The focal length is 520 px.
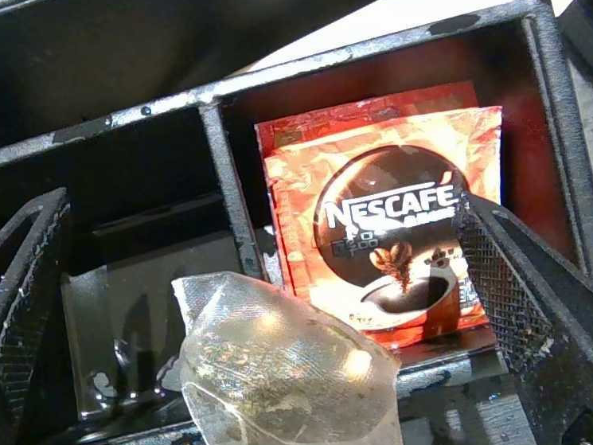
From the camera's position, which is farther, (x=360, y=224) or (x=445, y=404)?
(x=445, y=404)

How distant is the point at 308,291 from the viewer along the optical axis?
5.97 inches

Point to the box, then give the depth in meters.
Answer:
[222, 99], 0.121 meters

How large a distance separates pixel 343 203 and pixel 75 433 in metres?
0.104

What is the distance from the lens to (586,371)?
2.93 inches

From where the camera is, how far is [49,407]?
0.155 m

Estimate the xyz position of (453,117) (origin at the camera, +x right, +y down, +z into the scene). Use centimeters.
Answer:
(4.1, -2.8, 14.5)

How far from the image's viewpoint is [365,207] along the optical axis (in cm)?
14.5

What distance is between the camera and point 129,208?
17.6cm

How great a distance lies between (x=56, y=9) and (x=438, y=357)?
0.410 ft

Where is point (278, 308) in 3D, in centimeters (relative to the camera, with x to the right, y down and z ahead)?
(-0.4, 1.9, 11.2)

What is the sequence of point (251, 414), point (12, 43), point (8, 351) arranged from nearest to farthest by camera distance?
point (8, 351), point (251, 414), point (12, 43)

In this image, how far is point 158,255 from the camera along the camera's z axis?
7.17 inches

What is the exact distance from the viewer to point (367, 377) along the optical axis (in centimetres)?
10.4

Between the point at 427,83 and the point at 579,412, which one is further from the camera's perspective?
the point at 427,83

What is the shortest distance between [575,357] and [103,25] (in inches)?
4.85

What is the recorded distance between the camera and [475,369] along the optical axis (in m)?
0.129
